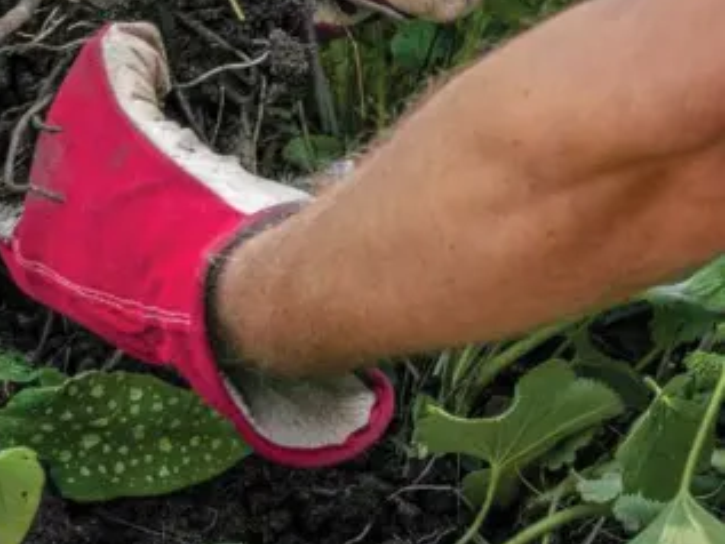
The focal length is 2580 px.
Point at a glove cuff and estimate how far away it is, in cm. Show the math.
Position in the image: (275, 398)
Edge pixels: (200, 277), (348, 460)
Span in the image = sqrt((348 - 200)**2 + (460 - 277)**2) = 235 px
Real span ~ 8.5 cm
Distance = focal length * real span / span in the image = 2580 * 8.5 / 235 = 93.3 cm
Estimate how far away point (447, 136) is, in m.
0.779
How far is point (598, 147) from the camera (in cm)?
73.0
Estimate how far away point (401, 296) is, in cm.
81.9
